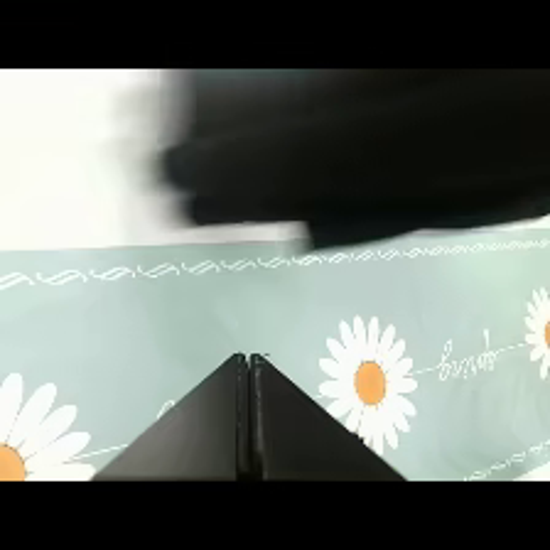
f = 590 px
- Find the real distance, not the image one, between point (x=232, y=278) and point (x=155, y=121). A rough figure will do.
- 13 cm.
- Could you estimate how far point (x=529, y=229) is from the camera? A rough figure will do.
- 70 cm.
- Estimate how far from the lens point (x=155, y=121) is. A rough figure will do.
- 44 cm.
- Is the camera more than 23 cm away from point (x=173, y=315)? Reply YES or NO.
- YES.
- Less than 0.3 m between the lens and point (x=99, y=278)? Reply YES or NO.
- NO.
